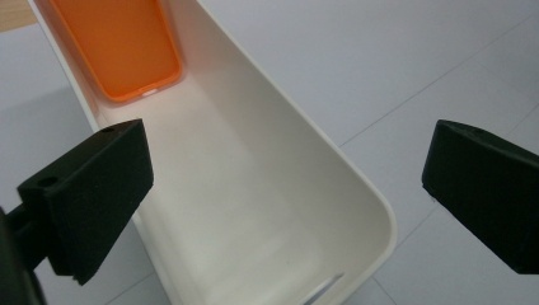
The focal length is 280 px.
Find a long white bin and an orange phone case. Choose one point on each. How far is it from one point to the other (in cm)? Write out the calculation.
Long white bin: at (265, 220), depth ≈ 21.0 cm
Orange phone case: at (118, 31), depth ≈ 22.5 cm
Offset in the image plane ≈ 19.4 cm
Depth offset = 22.5 - 21.0 = 1.5 cm
Distance = √(offset in the image plane² + depth offset²) = √(19.4² + 1.5²) = 19.5 cm
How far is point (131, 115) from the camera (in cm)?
24.4
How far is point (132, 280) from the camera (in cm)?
18.1
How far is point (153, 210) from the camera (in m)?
0.205
